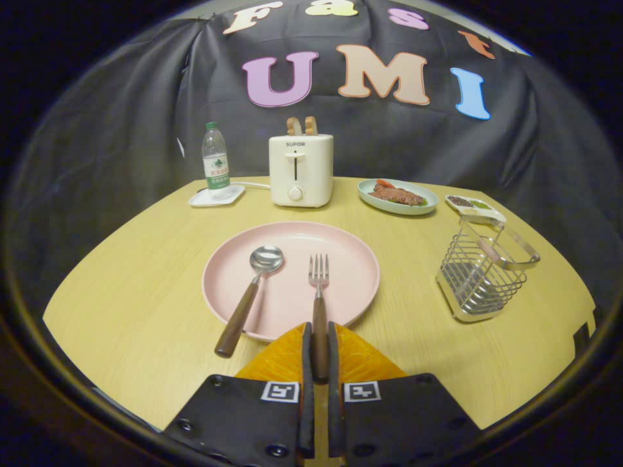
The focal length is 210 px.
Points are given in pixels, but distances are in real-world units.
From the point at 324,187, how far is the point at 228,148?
0.598 meters

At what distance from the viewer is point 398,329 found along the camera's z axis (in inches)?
7.14

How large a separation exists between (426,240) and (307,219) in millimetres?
227

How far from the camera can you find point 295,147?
1.206 ft

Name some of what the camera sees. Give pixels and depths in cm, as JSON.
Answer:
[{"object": "pink plate", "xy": [352, 259], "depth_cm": 27.6}, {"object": "fork", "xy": [318, 285], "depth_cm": 22.7}]

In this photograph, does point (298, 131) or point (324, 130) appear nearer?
point (298, 131)

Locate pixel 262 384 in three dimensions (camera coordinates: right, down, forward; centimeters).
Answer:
(-2.1, 6.8, 6.1)

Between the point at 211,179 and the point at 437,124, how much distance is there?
807 mm

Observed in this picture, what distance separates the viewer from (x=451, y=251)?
21.5 centimetres

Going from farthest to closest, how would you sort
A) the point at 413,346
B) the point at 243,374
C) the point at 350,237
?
the point at 350,237 → the point at 413,346 → the point at 243,374

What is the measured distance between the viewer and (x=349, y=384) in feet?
0.200

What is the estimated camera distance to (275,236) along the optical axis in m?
0.321

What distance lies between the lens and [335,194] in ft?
1.768

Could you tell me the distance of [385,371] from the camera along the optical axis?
73 mm

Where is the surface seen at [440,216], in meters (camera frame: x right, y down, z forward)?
(0.302, -0.048, 0.434)

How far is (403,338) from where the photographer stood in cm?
17.0

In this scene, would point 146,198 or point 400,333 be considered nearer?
point 400,333

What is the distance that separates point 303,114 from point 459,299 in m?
0.799
